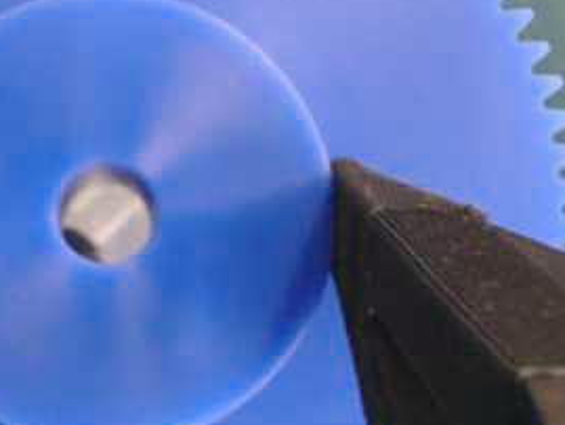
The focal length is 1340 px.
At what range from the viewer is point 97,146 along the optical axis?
15.4 centimetres

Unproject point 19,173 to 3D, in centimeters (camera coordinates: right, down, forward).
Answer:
(-3.0, -0.4, 15.4)

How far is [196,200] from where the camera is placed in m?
0.156

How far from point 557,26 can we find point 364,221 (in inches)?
3.45

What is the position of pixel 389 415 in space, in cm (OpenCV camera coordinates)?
(1.1, 2.0, 13.6)

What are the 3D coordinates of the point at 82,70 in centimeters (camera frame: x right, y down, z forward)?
(-2.3, -1.6, 15.3)

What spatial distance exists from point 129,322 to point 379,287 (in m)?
0.037

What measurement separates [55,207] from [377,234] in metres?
0.042

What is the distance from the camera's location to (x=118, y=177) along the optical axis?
15.6 centimetres

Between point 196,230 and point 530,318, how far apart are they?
0.063m

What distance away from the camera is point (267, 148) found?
0.156 m

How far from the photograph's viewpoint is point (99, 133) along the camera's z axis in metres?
0.154

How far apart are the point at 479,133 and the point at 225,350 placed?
0.135 feet

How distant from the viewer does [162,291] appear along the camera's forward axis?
0.157 metres

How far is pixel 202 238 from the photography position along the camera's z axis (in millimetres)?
157

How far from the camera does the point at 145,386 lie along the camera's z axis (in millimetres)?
158

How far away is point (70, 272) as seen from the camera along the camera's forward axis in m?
0.156

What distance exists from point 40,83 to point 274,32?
30 millimetres
